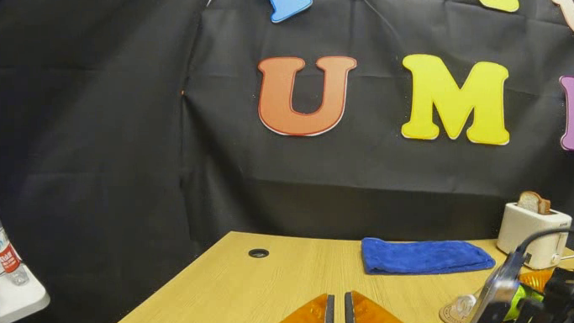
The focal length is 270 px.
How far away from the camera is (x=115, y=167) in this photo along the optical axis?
0.665 meters

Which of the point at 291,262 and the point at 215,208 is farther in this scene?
the point at 215,208

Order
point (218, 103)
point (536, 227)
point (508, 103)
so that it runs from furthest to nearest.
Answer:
point (218, 103) > point (508, 103) > point (536, 227)

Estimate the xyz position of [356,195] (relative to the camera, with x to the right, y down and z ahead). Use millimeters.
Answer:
(196, 108, 731)

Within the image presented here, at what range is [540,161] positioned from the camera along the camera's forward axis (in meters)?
0.546

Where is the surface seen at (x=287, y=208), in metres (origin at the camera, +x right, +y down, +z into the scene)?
(0.001, 0.158, 0.796)

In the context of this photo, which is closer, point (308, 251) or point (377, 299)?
point (377, 299)

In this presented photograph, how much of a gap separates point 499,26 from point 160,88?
1.169 m

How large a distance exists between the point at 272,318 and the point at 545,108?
3.255 ft

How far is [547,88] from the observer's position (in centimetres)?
53.3

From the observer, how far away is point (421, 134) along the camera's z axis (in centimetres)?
69.0

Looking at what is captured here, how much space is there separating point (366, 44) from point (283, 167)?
52.5 cm

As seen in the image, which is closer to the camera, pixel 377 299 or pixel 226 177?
pixel 377 299

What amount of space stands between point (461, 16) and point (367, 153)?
0.660 m

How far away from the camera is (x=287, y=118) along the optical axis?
2.677 feet

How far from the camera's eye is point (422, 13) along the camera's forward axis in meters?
0.697

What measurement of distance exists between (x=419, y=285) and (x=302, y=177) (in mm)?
465

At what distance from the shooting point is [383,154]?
0.719m

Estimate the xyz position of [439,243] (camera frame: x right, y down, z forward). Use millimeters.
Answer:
(394, 242, 590)

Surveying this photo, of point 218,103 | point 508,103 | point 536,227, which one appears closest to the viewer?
point 536,227

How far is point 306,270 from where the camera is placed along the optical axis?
21.92 inches

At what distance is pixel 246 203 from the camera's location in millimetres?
848

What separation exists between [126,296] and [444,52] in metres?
1.306
